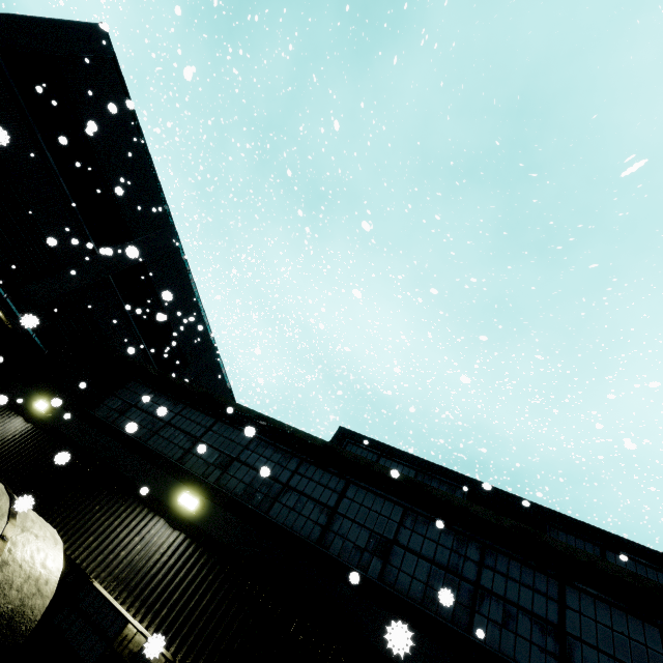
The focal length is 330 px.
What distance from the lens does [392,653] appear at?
4789mm

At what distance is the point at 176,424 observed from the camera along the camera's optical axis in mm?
8789

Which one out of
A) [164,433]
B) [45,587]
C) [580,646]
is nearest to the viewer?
[45,587]

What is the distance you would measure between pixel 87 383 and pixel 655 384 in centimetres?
1357

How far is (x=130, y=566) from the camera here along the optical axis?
5977 mm

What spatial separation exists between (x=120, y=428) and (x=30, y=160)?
11035 mm

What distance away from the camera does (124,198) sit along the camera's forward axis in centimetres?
1540

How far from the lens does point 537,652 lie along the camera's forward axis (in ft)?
15.7

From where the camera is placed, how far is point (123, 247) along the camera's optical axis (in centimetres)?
1565

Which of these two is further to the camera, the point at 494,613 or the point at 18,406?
the point at 18,406

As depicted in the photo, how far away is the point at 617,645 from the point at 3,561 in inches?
319

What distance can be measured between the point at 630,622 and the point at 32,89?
69.9 feet

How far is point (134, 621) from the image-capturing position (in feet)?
17.6

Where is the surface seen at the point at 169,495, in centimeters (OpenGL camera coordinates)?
(-343, -347, -702)

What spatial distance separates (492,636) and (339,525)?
9.19ft

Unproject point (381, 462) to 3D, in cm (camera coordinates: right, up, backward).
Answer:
(163, -425, -1075)

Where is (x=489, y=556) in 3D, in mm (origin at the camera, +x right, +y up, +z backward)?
(2763, -3940, -5797)

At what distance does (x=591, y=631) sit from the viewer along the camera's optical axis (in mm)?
4922

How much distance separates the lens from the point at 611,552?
826cm

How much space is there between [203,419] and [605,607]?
8.74 m

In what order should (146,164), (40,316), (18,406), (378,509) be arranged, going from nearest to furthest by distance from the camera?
1. (378,509)
2. (18,406)
3. (40,316)
4. (146,164)

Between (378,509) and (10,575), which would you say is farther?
(378,509)

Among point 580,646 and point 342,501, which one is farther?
point 342,501
